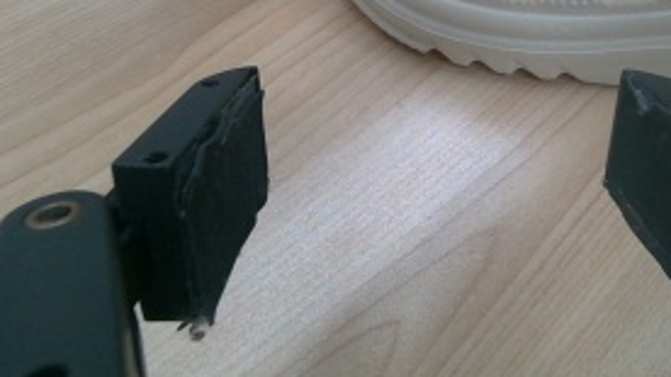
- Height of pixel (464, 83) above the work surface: 0 millimetres
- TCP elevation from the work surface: 67 millimetres
